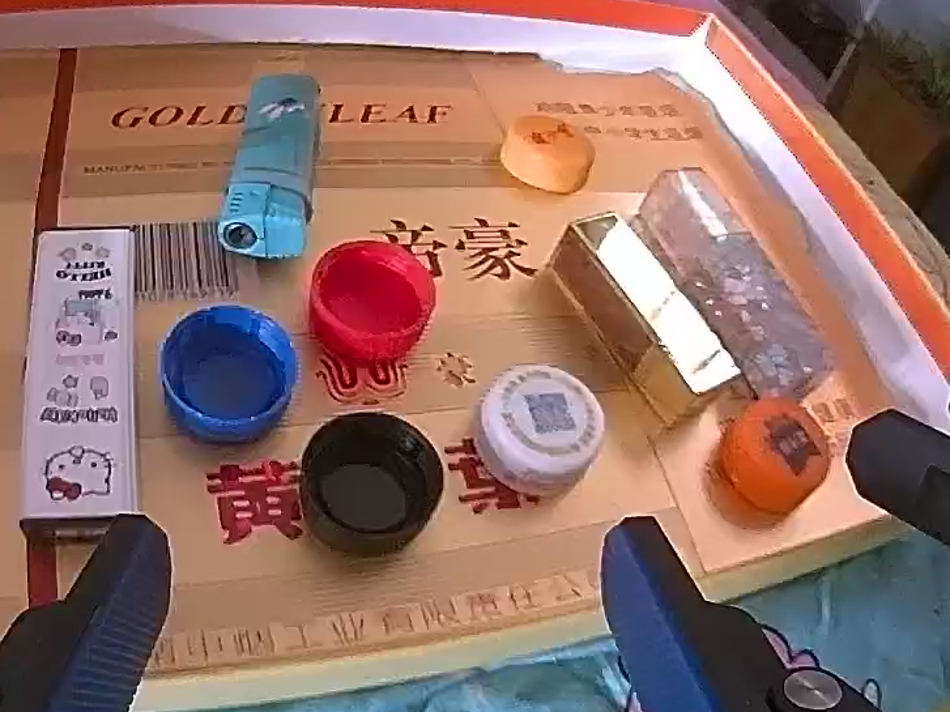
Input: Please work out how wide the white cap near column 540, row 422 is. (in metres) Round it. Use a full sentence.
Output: The white cap near column 540, row 422 measures 0.03 metres across.
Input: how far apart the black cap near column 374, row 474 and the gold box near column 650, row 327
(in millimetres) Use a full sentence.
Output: The distance of the black cap near column 374, row 474 from the gold box near column 650, row 327 is about 81 millimetres.
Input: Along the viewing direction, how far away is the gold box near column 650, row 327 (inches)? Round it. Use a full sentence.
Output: Relative to the camera, the gold box near column 650, row 327 sits at a depth of 8 inches.
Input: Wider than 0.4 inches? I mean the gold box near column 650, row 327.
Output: yes
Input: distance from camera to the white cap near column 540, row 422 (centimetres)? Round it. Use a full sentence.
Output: The estimated depth of the white cap near column 540, row 422 from the camera is 18 centimetres.
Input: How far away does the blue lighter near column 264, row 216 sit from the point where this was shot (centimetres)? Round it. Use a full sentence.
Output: The z-distance from the camera to the blue lighter near column 264, row 216 is 19 centimetres.
